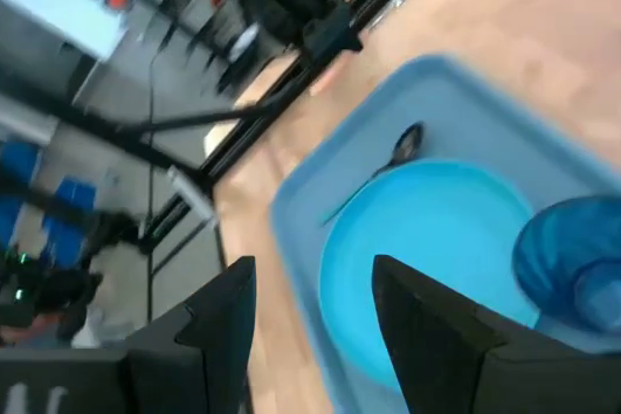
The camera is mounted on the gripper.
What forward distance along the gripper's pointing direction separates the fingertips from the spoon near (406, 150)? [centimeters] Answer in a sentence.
The forward distance from the fingertips along the gripper's pointing direction to the spoon near (406, 150) is 37.9 cm.
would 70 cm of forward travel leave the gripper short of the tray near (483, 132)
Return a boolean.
false
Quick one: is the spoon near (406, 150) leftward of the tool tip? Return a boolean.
false
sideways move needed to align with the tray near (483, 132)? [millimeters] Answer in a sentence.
Relative to the jaws, the side-to-side position of the tray near (483, 132) is 228 mm right.
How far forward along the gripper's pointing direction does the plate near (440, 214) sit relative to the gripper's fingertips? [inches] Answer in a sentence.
Along where the gripper points, the separation between its tips and the plate near (440, 214) is 11.9 in.
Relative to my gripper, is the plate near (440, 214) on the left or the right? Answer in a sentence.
To reach the plate near (440, 214), the hand has to go right.
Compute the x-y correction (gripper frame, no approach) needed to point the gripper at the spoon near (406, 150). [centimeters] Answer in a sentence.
The sideways and vertical offset from the gripper's axis to the spoon near (406, 150) is 15.5 cm right and 4.7 cm down.
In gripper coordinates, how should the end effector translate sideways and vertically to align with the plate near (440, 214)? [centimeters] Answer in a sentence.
The alignment correction needed for the plate near (440, 214) in gripper coordinates is 17.5 cm right and 10.4 cm down.
